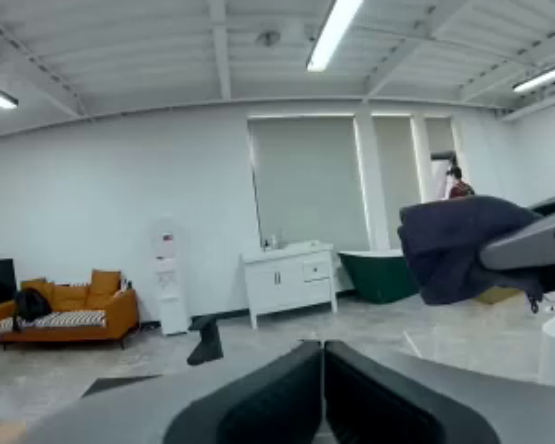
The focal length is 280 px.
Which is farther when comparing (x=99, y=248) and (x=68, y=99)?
(x=99, y=248)

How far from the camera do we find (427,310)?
252.9 cm

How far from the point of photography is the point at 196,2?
5.632 ft

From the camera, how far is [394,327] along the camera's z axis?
2.36m

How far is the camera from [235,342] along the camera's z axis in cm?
263.7

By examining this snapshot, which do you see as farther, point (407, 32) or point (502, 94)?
point (502, 94)

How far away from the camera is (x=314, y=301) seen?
3.01 metres

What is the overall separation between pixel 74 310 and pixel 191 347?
1475 mm

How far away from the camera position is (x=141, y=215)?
324.6 cm

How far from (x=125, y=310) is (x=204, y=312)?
2.974 ft

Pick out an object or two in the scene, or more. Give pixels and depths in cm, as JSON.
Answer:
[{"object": "orange sofa", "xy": [66, 309], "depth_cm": 280.1}]

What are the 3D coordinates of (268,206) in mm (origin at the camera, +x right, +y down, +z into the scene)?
(-119, -196, 3490)

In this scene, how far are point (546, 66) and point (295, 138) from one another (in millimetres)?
3554

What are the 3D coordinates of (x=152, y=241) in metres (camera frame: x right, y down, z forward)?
(-1.389, 0.219, 3.007)

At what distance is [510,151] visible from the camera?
153.13 inches

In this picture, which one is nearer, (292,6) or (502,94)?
(292,6)

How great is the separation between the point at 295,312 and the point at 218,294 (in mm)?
953

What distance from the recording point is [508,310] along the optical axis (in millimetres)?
2025
